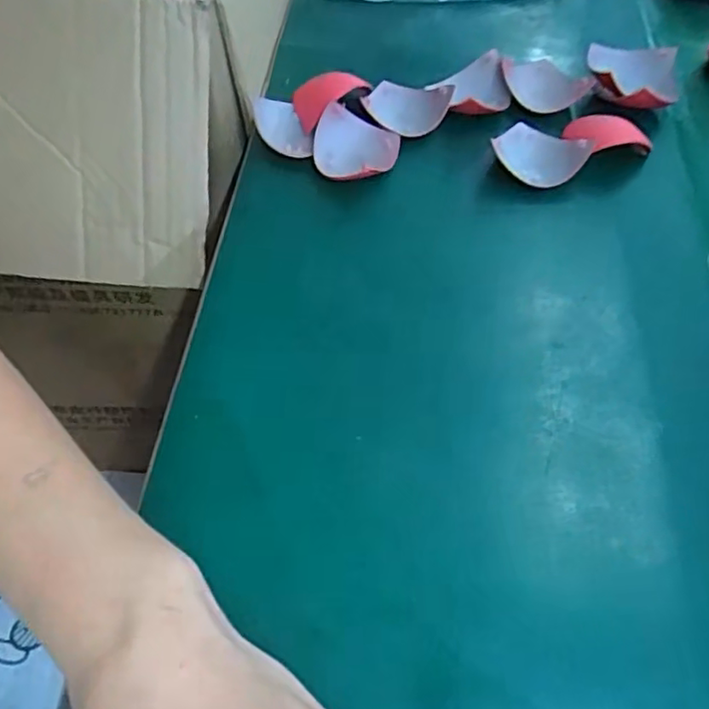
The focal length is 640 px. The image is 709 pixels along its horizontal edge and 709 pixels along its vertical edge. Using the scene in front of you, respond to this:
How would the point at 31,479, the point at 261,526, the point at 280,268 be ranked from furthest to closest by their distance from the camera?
1. the point at 280,268
2. the point at 261,526
3. the point at 31,479

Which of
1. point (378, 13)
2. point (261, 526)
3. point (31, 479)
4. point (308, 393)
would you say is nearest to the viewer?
point (31, 479)

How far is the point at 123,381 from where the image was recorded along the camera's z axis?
78.5 cm

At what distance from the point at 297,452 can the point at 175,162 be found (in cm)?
22.3

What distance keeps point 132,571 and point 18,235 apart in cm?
28.4

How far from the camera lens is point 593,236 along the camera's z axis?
0.40m

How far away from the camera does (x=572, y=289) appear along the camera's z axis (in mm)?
375

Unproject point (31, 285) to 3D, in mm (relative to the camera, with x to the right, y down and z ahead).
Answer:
(-322, -69, 638)

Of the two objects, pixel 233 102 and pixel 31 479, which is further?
pixel 233 102

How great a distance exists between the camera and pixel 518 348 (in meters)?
0.35

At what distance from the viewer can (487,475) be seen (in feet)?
1.02

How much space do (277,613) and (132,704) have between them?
7.3 centimetres

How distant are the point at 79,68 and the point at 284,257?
177 mm

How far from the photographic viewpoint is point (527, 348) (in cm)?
35.1

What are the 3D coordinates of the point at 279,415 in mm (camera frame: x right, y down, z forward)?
(-38, 31, 325)

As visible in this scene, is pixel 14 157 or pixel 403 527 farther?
pixel 14 157

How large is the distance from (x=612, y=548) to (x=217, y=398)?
203mm

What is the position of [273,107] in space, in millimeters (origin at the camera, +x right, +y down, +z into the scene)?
(-57, -174, 450)

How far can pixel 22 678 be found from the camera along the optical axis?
36.0 cm

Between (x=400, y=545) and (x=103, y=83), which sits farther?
(x=103, y=83)

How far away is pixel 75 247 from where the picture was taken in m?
0.42

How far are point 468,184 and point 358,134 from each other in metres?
0.08

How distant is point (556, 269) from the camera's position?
38.1 centimetres
